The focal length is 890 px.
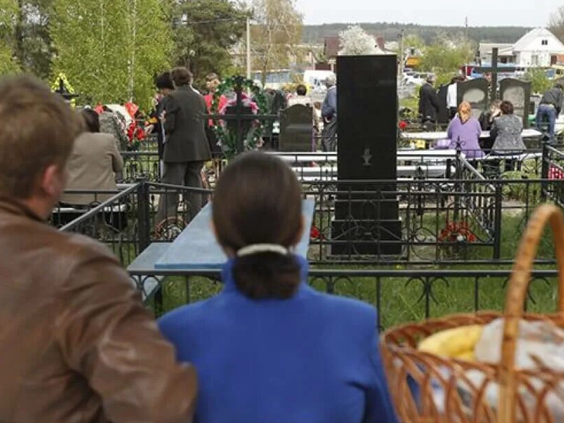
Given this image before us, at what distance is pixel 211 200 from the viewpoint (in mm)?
1960

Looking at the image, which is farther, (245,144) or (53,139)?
(245,144)

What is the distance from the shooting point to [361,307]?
1.87 metres

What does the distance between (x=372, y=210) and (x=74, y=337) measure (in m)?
7.04

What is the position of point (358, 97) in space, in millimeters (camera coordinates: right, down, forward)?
(722, -1082, 8415)

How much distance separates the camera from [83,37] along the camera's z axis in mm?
21360

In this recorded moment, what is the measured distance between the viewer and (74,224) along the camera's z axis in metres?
5.14

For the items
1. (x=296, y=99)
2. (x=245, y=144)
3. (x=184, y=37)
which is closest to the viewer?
(x=245, y=144)

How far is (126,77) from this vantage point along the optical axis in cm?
2153

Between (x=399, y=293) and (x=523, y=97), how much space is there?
17809mm

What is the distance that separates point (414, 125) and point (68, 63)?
28.8ft

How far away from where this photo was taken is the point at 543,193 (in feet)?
32.4

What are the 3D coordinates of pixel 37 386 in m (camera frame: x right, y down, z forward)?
(-0.49, 0.35, 1.77)

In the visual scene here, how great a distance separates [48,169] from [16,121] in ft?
0.38

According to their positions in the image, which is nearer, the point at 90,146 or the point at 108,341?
the point at 108,341

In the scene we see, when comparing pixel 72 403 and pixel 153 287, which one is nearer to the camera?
pixel 72 403

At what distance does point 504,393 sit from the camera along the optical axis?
54.3 inches

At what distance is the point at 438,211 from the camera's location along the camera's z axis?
8427 mm

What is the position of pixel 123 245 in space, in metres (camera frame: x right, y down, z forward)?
(-1.48, 0.31, 8.27)

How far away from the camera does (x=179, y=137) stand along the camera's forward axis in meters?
9.84

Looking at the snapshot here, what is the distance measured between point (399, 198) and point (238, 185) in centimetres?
754

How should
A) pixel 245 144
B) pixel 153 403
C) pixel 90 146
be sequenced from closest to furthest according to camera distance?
1. pixel 153 403
2. pixel 90 146
3. pixel 245 144

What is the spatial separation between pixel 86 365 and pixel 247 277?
1.20 feet
